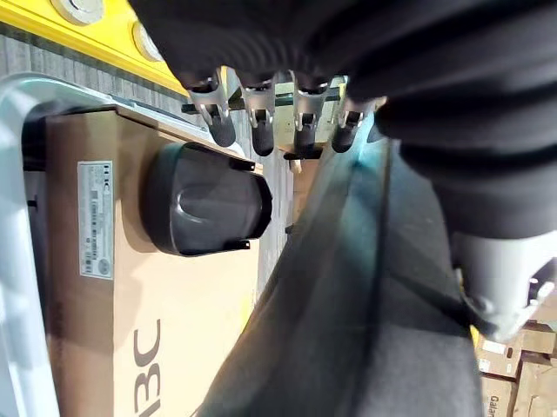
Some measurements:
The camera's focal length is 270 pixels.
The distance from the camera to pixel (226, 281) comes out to forty-six centimetres.
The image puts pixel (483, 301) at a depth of eight centimetres.
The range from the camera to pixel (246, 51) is seven centimetres.
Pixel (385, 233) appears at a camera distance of ten centimetres.
